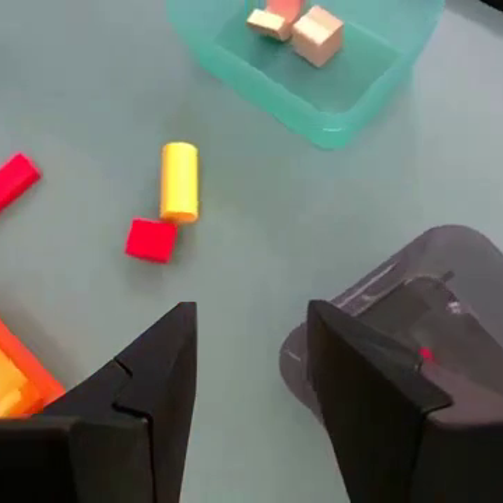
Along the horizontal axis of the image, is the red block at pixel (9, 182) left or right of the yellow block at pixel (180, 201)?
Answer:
left
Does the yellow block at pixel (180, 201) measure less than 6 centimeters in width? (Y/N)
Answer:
Y
